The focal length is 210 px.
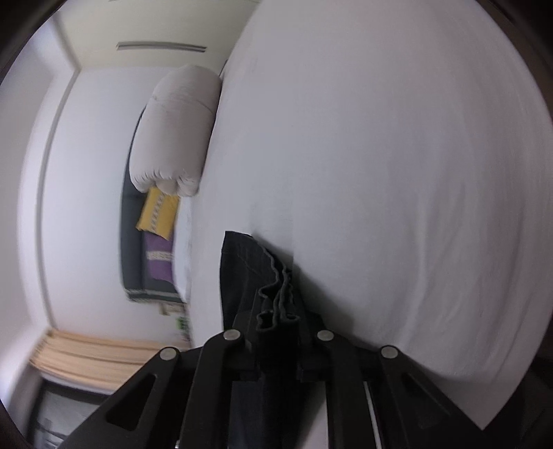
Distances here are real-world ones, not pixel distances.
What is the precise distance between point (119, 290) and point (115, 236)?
50.7 cm

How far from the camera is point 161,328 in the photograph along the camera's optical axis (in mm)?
1776

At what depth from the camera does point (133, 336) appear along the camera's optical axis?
1.608m

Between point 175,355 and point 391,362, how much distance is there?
85 millimetres

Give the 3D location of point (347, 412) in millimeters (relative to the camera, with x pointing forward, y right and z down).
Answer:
(43, 20, 50)

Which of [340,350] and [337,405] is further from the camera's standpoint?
[340,350]

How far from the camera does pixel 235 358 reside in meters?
0.074

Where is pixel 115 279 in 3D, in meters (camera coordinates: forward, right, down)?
(1.476, -1.478, 0.377)

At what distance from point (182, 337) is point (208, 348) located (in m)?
2.318

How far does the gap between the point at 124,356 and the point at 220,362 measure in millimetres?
2086

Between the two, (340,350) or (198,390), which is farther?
(340,350)

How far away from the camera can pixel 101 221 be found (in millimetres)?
1330

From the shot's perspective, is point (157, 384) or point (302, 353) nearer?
point (157, 384)

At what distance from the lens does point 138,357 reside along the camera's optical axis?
1.360 metres

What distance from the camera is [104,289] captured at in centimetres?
142.3

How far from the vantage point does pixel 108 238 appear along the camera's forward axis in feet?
4.563

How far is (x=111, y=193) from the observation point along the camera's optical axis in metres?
1.338
